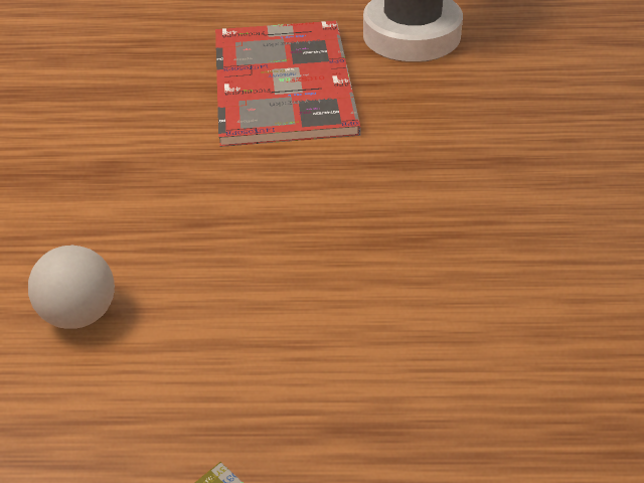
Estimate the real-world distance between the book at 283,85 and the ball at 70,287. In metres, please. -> 0.369
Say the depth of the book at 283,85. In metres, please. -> 0.942
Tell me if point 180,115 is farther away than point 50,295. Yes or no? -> yes
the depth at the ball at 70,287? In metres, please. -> 0.672
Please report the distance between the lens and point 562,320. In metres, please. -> 0.712
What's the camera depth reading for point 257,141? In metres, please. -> 0.889
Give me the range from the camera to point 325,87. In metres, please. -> 0.937
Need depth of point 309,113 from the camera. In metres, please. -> 0.904
